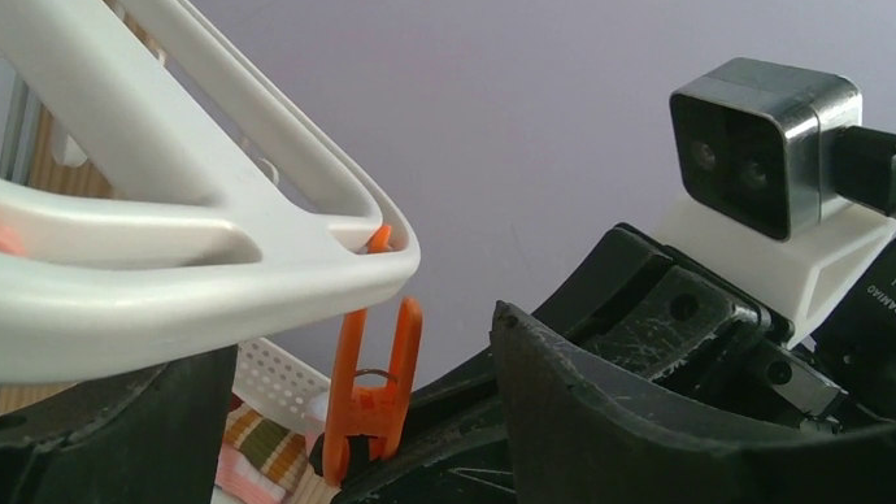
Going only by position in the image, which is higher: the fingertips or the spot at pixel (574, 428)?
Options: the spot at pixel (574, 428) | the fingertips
the fingertips
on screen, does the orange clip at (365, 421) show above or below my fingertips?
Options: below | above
below
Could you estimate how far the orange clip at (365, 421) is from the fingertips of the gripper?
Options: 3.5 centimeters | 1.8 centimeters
3.5 centimeters
